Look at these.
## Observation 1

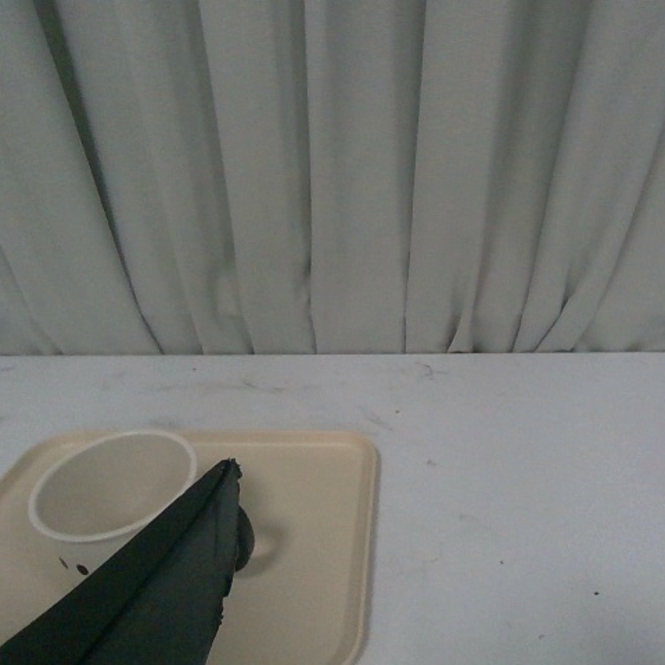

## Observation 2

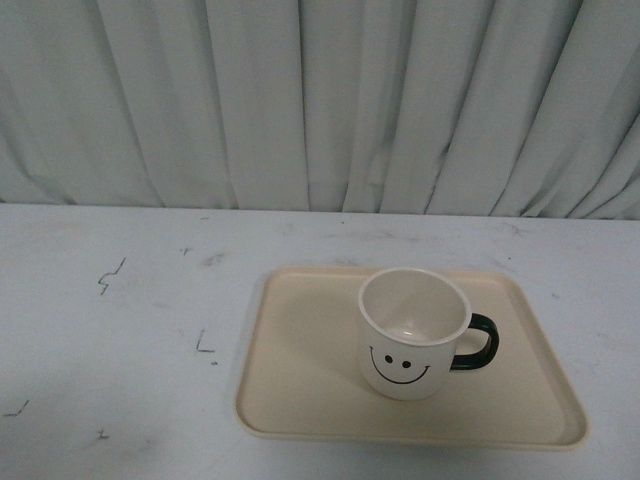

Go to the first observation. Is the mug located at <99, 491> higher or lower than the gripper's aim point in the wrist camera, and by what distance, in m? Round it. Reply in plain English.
0.21 m down in the wrist view.
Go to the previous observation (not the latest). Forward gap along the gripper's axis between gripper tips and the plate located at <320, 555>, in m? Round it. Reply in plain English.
Looks like 0.18 m.
